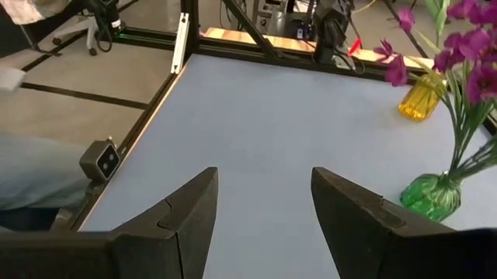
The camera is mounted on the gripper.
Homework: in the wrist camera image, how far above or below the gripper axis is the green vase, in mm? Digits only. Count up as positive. -149
